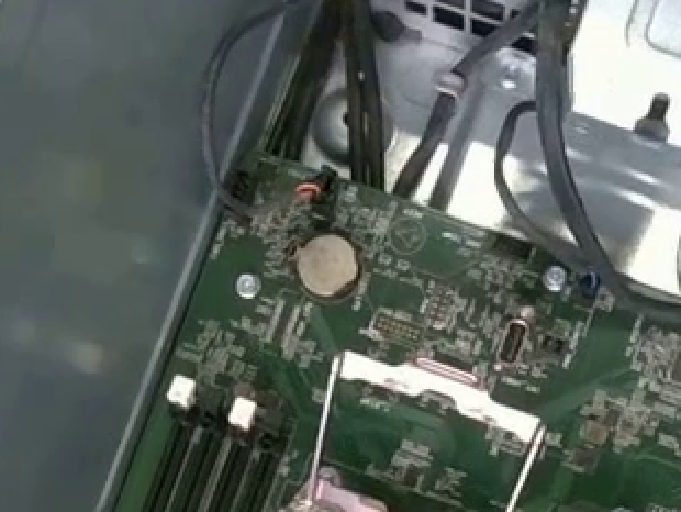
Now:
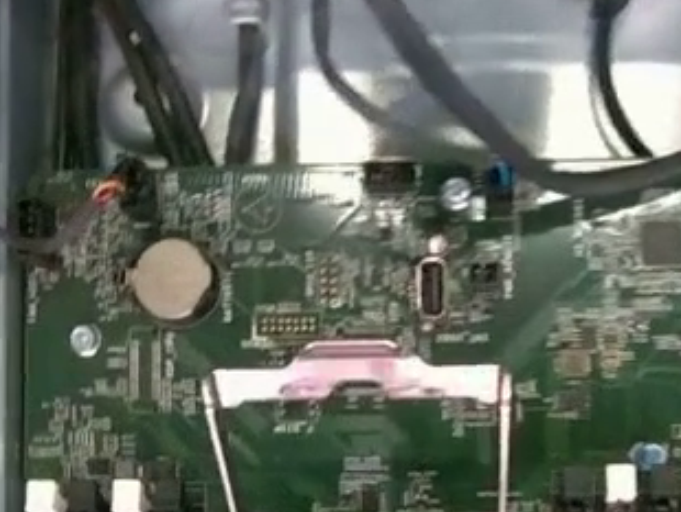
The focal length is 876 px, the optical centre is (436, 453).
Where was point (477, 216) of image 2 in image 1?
[563, 299]
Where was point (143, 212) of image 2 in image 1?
[324, 209]
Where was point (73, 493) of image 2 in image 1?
[203, 394]
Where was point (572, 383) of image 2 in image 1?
[588, 446]
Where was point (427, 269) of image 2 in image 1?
[514, 327]
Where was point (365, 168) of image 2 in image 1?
[496, 236]
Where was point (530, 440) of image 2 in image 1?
[542, 476]
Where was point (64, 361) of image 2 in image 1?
[226, 295]
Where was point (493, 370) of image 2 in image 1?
[536, 420]
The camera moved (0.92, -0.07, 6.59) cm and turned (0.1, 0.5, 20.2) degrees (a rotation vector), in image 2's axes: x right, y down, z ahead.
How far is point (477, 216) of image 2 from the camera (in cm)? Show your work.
Match in image 1: (563, 299)
Lens distortion: small
Corrected for the turn = (563, 299) rotated by (-0.1, -0.5, -20.2) degrees = (495, 268)
Shift in y = 268 - 216 = 52 px
Pixels from centre = 268 - 453 = -185 px
Depth = (focal length * move down - pixels from centre * move ahead) / shift = (876 * (-0.07) - (-185) * 6.59) / 52 = (-61.32 - (-1219.15)) / 52 = 1157.83 / 52 = 22.3 cm
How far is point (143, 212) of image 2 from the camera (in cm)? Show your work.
Match in image 1: (324, 209)
Lens distortion: small
Corrected for the turn = (324, 209) rotated by (-0.1, -0.5, -20.2) degrees = (239, 265)
Shift in x = 239 - 143 = 96 px
Pixels from centre = 239 - 436 = -197 px
Depth = (focal length * move right - pixels from centre * move ahead) / shift = (876 * 0.92 - (-197) * 6.59) / 96 = (805.92 - (-1298.23)) / 96 = 2104.15 / 96 = 21.9 cm
